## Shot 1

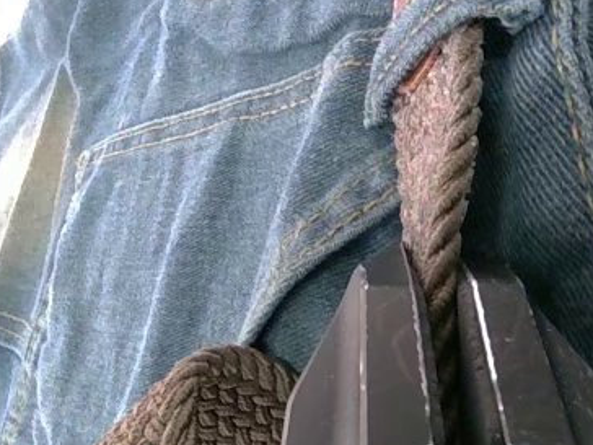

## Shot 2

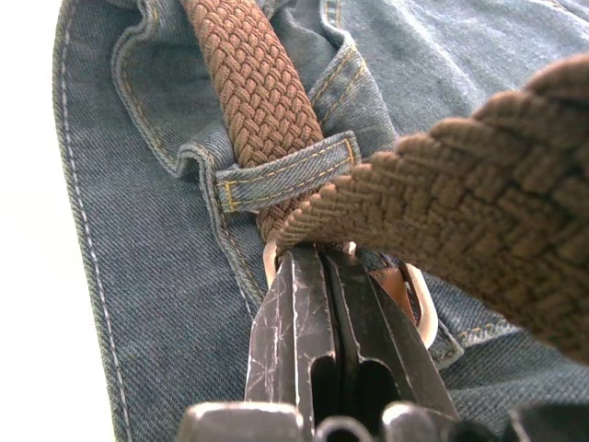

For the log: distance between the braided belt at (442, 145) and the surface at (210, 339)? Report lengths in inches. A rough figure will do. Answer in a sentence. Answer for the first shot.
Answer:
The distance is about 4 inches.
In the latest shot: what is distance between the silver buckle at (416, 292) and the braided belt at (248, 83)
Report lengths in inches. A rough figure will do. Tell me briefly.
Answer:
About 3 inches apart.
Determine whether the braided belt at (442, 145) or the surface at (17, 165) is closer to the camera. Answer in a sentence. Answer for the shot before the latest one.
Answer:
The braided belt at (442, 145) is closest.
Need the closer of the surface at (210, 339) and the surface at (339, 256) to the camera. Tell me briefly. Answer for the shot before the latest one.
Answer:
The surface at (339, 256), it seems.
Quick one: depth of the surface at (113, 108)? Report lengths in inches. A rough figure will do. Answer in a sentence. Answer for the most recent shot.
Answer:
It's about 5 inches away.
